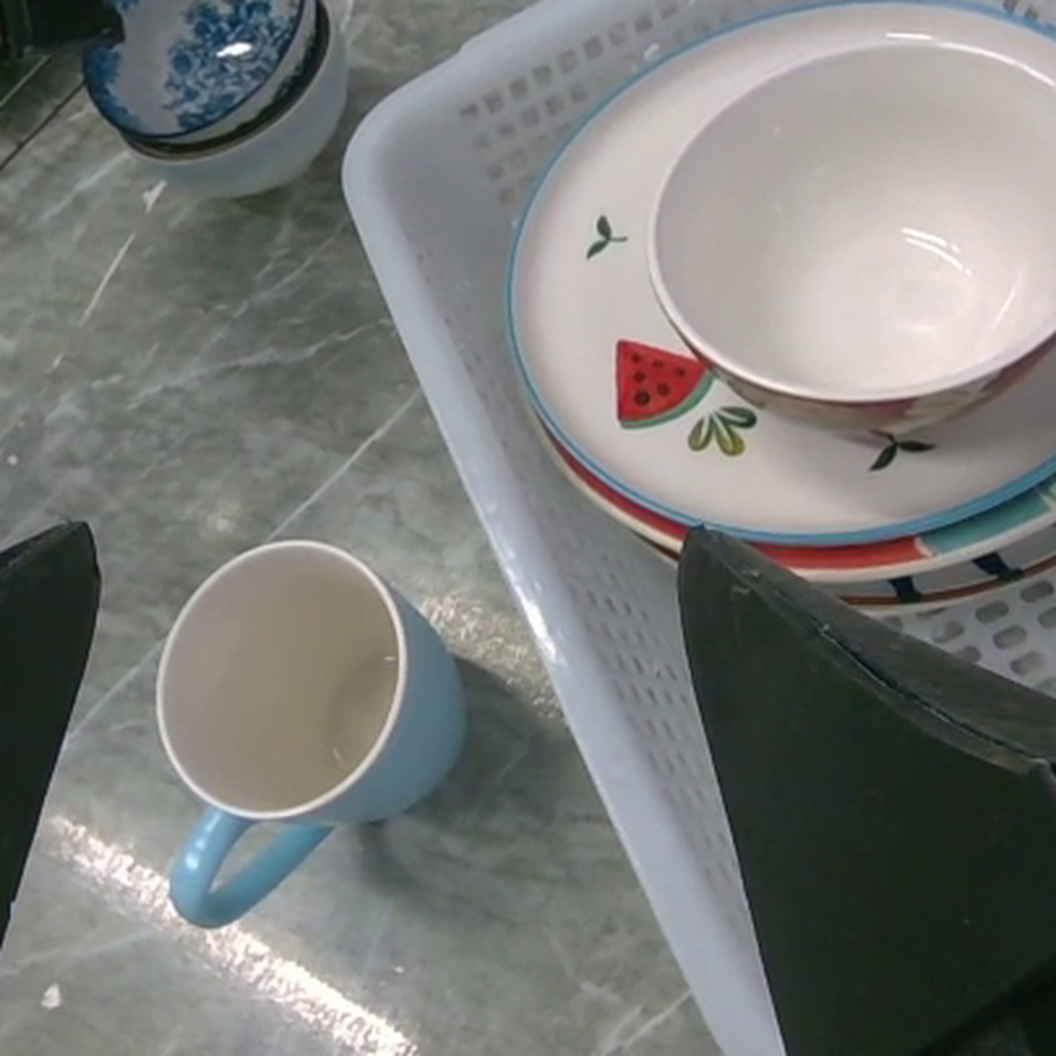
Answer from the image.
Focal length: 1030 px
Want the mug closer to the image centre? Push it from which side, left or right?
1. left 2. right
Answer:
1
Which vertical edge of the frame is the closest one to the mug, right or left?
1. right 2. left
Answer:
2
